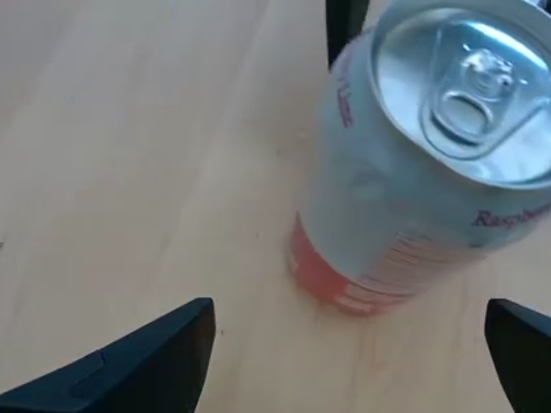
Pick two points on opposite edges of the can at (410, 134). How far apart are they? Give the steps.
Physical size ≈ 6.1 cm
Edge pixels: (337, 61), (515, 240)
Size in pixels = √((515 − 337)² + (240 − 61)²) = 252 px
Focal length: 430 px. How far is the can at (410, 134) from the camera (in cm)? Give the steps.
Distance = focal length × physical size ÷ size in pixels = 430 × 6.1 ÷ 252 = 10.4 cm
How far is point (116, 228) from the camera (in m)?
0.193
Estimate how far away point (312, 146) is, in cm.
22.1
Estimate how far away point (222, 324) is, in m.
0.186
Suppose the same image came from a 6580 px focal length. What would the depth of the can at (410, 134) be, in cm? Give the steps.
Distance = focal length × physical size ÷ size in pixels = 6580 × 6.1 ÷ 252 = 159.3 cm
